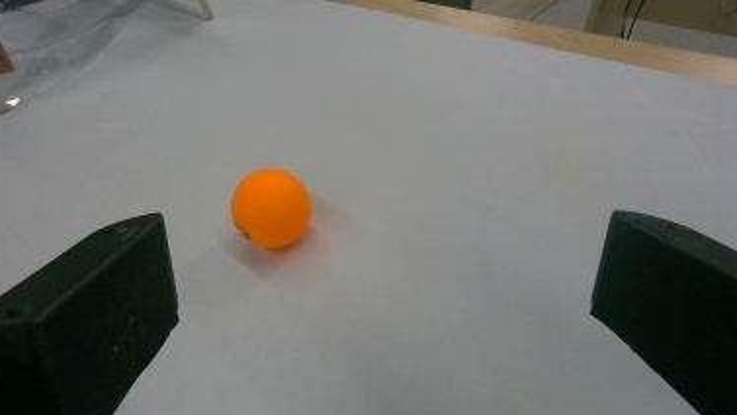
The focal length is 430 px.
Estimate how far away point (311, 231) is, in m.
0.227
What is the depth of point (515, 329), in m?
0.178
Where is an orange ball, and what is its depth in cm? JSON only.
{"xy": [272, 198], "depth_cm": 20.0}
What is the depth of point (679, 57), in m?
0.349
